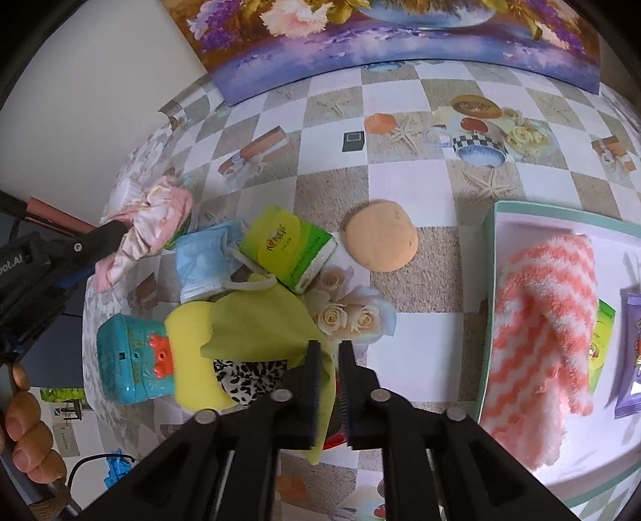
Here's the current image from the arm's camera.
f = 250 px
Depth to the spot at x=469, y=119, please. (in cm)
Approximately 16.2 cm.
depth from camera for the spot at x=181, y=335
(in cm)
Approximately 18.9 cm.
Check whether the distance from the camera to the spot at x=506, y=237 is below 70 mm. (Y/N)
N.
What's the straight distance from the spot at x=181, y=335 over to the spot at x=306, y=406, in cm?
Approximately 16.9 cm.
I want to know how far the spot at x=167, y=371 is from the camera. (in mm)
Approximately 183 mm.
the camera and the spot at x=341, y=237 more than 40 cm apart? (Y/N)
N.
